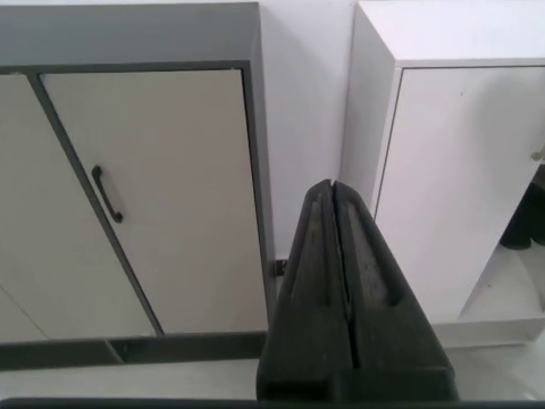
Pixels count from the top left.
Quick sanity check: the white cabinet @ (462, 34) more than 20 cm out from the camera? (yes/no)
Yes
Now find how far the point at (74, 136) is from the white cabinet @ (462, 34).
Approx. 53.6 cm
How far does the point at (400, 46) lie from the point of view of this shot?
Approx. 46.8 cm
